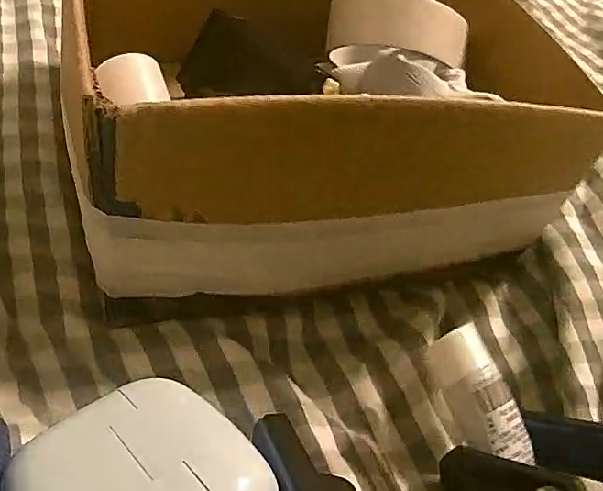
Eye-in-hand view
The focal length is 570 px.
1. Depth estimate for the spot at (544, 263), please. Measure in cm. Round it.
approx. 27 centimetres
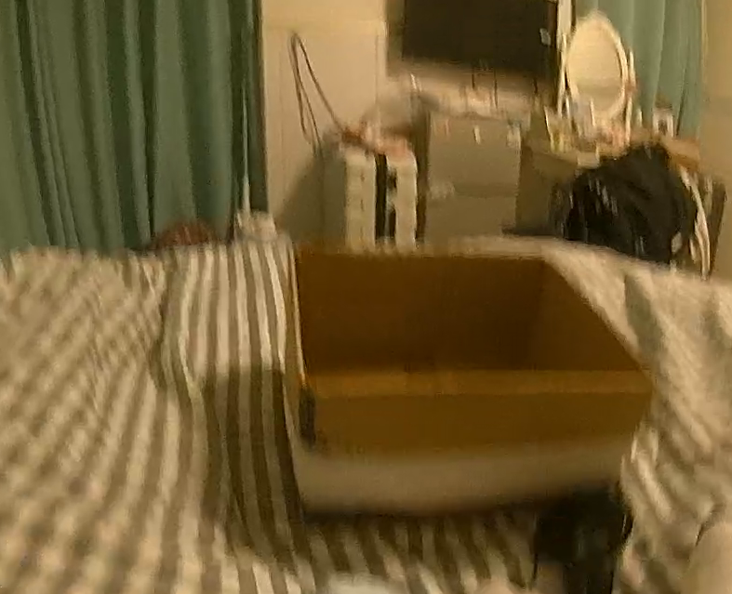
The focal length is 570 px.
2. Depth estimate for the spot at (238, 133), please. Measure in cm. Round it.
approx. 234 centimetres
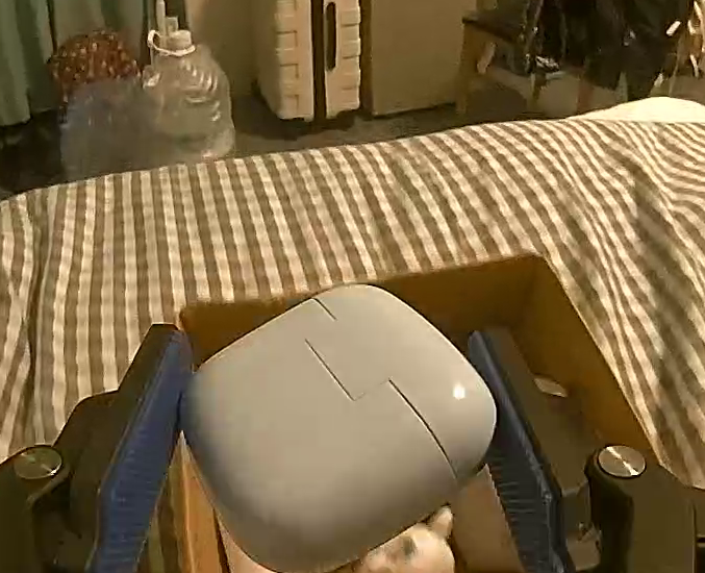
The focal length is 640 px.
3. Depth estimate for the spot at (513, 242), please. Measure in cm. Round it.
approx. 50 centimetres
